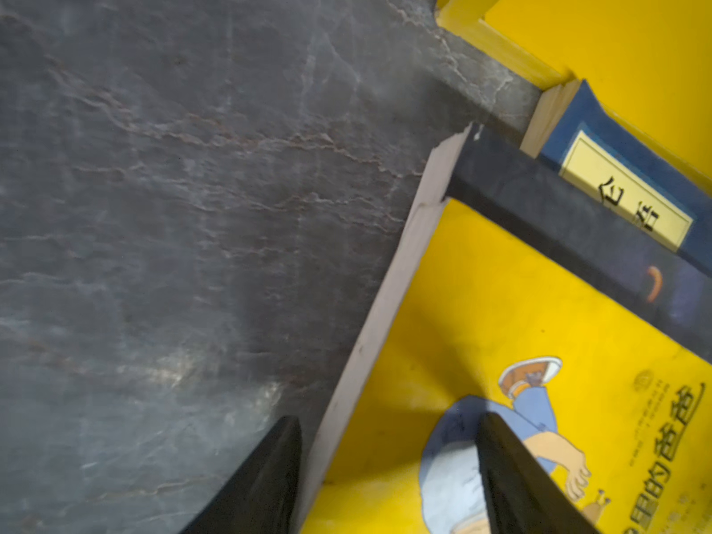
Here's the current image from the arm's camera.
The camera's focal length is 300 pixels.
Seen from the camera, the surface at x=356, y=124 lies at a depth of 10.8 centimeters.
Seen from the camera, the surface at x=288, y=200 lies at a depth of 10.8 centimeters.
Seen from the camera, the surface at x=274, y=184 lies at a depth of 10.6 centimeters.
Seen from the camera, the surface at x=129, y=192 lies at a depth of 9.7 centimeters.
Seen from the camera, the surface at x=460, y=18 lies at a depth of 10.0 centimeters.
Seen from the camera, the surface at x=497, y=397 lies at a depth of 8.8 centimeters.
